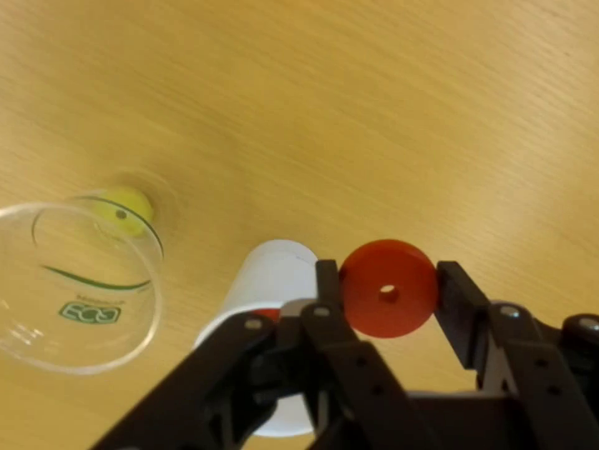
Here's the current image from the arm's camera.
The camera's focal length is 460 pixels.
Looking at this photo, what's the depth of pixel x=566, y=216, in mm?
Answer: about 323 millimeters
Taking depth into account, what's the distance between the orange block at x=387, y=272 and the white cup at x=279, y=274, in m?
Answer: about 0.109 meters
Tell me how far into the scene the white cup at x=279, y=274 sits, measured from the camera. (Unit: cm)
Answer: about 26.0 centimeters
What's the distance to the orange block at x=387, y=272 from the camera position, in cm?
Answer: about 15.9 centimeters
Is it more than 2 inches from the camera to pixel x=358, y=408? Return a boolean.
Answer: true
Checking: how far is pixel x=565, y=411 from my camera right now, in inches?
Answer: about 3.2 inches
